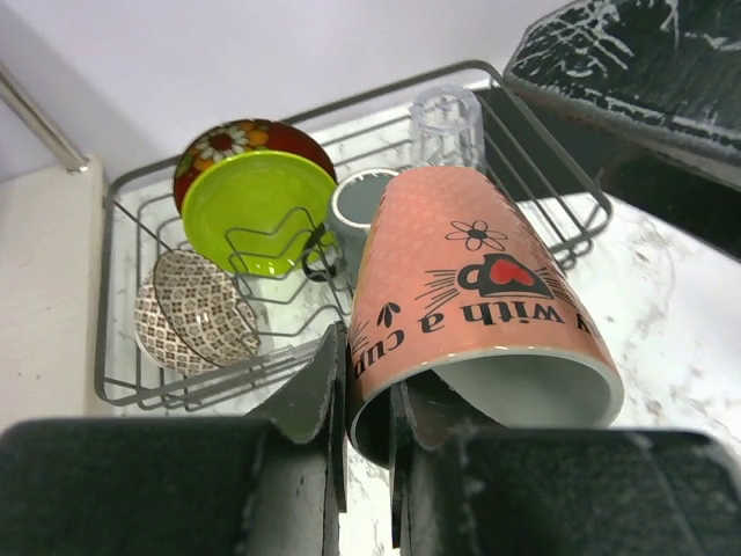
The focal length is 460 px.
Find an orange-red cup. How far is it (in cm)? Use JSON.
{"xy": [464, 298], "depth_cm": 9.9}
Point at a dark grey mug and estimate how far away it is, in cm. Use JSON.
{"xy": [356, 197], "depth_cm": 38.9}
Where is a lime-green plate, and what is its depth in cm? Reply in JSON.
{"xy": [250, 190], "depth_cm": 40.9}
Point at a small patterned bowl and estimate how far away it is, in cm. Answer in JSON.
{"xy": [197, 327], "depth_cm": 42.7}
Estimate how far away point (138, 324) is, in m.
0.349
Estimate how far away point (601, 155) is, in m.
0.521
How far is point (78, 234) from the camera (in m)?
0.486
